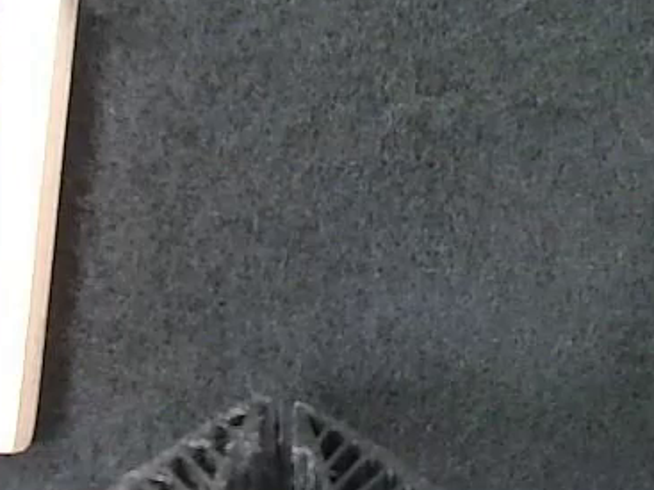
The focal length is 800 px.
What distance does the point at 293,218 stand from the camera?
0.548ft

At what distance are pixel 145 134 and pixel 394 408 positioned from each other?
0.251ft

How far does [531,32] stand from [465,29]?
0.013m

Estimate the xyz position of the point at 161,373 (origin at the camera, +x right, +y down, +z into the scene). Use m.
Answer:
(-0.034, 0.026, 0.165)

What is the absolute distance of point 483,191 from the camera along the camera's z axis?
0.538 feet

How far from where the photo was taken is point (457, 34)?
0.553 feet

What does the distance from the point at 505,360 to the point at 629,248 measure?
0.034m

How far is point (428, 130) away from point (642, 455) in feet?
0.256

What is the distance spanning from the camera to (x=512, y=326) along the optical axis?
16.0cm

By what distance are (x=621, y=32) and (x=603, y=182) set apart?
0.031 m

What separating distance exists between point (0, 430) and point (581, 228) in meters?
0.124

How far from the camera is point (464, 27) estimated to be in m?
0.169

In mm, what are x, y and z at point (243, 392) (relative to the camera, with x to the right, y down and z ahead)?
(-17, 30, 163)

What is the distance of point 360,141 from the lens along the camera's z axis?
16.7 centimetres

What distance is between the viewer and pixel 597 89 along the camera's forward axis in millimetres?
165

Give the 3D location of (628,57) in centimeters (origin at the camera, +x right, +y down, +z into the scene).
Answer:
(6.1, -3.8, 16.5)

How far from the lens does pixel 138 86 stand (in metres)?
0.174

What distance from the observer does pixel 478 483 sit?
0.155 m
